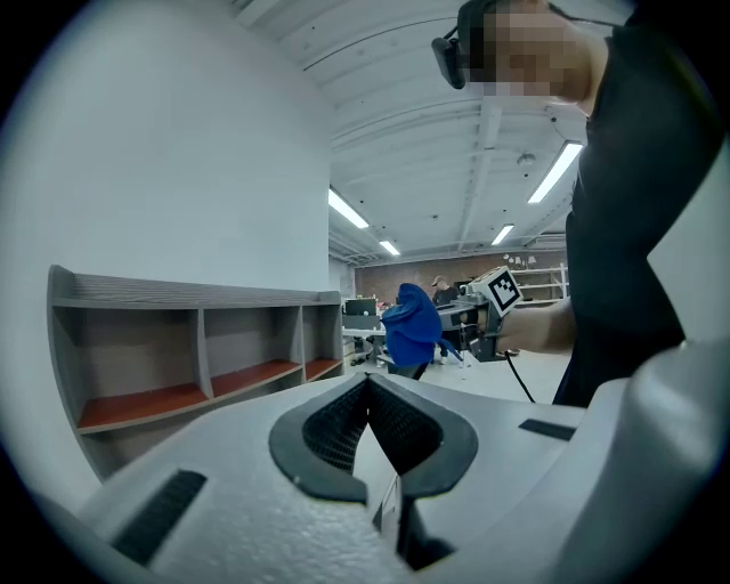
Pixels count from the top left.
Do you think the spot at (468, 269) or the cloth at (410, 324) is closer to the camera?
the cloth at (410, 324)
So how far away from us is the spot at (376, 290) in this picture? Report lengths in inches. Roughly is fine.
179 inches
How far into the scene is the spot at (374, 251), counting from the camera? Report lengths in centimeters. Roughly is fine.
417 centimeters
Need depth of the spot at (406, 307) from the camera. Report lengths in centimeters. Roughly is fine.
28 centimeters
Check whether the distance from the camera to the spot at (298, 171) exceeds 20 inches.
yes
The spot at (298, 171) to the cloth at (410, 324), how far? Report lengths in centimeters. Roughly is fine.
90 centimeters
